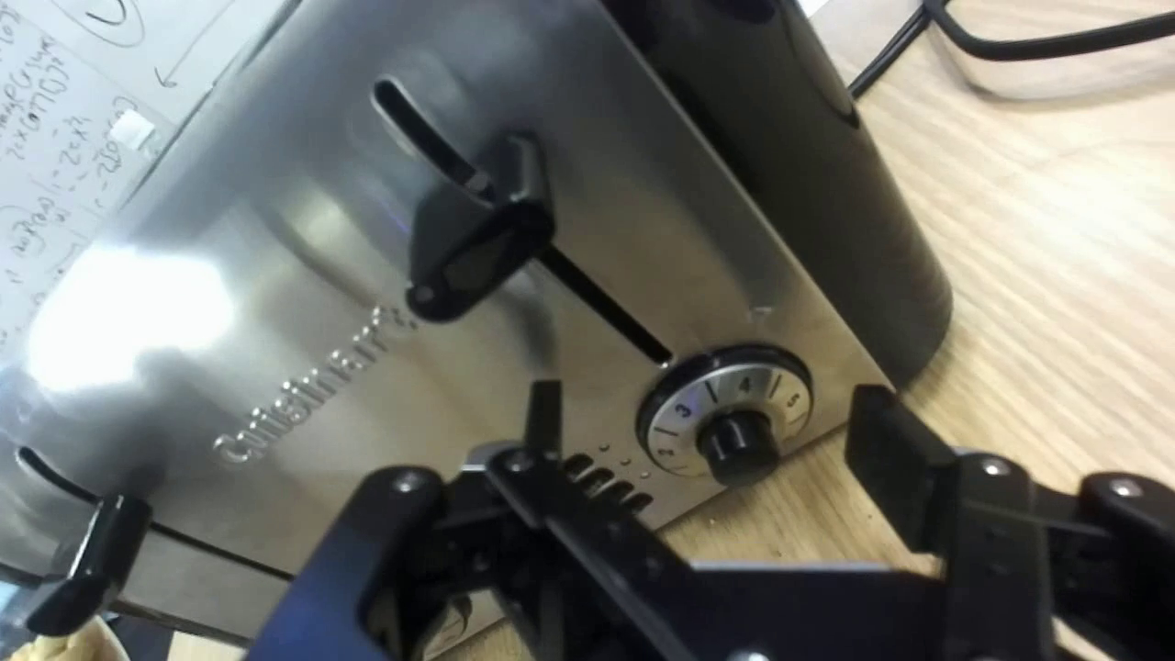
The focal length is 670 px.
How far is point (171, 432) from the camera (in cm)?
16.1
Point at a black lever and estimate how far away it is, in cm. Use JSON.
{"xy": [475, 240], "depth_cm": 11.0}
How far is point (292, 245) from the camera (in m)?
0.134
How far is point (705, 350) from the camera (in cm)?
17.1
